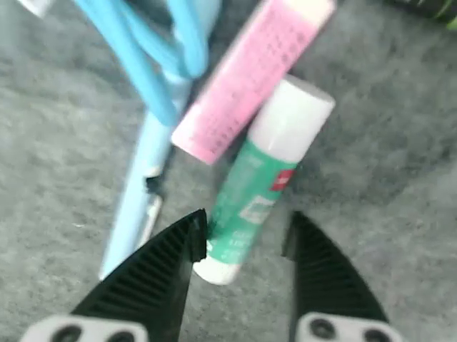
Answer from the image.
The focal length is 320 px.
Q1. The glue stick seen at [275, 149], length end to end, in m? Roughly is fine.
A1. 0.10 m.

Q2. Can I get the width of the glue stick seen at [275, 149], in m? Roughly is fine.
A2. 0.02 m.

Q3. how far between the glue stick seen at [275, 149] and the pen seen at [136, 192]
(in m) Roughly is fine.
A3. 0.06 m.

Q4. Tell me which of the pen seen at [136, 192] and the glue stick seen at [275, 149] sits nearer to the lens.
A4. The glue stick.

